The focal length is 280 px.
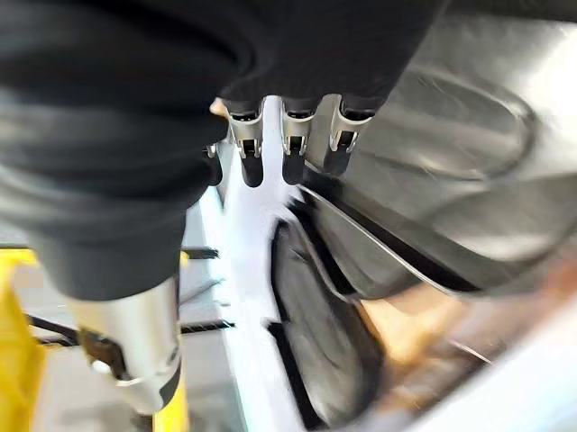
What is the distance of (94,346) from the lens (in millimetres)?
68

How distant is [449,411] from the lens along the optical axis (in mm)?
167

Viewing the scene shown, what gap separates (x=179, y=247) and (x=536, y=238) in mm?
175

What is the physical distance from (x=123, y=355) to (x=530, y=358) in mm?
170

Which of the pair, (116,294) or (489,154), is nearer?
(116,294)

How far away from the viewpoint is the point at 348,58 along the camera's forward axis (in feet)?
0.221

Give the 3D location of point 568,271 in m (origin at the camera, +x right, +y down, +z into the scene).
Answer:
(0.136, 0.019, 0.131)

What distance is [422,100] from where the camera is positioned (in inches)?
7.34

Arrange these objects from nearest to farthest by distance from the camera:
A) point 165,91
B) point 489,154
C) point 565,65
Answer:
point 165,91, point 565,65, point 489,154

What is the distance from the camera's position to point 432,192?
0.623 feet

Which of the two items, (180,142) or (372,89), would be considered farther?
(372,89)

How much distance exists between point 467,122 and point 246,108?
0.135 m

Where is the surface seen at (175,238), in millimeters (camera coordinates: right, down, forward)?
(-23, 2, 66)

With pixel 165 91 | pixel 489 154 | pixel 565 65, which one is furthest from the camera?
pixel 489 154

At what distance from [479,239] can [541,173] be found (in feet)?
0.148

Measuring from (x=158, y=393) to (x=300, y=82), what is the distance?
92 millimetres

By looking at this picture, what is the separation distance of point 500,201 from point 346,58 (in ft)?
0.474

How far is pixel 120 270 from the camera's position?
60 mm

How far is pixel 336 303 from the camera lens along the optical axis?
306 millimetres

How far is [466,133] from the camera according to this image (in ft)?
0.560

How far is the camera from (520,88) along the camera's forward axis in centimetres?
14.6

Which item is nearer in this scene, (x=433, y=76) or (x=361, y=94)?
(x=361, y=94)

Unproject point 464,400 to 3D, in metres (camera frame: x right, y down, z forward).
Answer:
(0.106, 0.095, 0.158)
